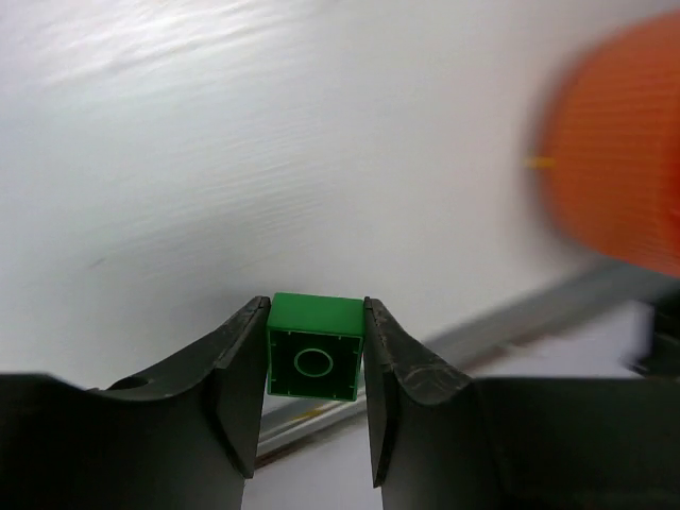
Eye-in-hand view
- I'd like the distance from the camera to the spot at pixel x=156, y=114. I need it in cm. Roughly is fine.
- Depth: 19 cm.
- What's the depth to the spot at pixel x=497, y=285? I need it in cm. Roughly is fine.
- 29 cm.
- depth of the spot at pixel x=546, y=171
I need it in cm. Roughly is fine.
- The spot at pixel x=546, y=171 sits about 26 cm away.
